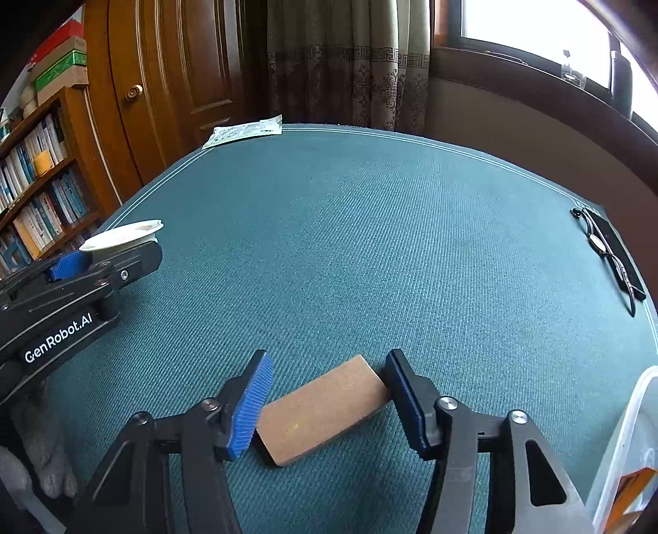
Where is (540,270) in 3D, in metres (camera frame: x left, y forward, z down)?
(-0.180, 0.162, -0.017)

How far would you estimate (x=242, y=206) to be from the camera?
0.733 feet

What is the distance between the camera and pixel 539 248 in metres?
0.18

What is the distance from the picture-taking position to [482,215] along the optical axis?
0.21 meters

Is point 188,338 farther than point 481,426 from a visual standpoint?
Yes

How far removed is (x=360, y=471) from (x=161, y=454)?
0.269 feet

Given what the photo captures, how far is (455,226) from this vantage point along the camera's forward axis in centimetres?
19.5

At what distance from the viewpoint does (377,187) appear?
234mm

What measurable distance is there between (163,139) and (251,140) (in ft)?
2.44

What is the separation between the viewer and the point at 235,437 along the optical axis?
0.212ft

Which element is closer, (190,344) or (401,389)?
(401,389)

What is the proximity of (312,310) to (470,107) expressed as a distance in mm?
734

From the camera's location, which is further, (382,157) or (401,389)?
(382,157)

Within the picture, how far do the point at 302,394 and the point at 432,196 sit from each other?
0.709 ft

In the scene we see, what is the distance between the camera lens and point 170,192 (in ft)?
0.86

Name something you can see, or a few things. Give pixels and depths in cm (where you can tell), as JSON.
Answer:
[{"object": "clear plastic bin", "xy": [625, 452]}, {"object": "brown wooden block", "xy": [325, 408], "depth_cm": 9.7}]

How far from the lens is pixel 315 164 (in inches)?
10.75

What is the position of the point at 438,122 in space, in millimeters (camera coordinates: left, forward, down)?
(-328, 597, -509)
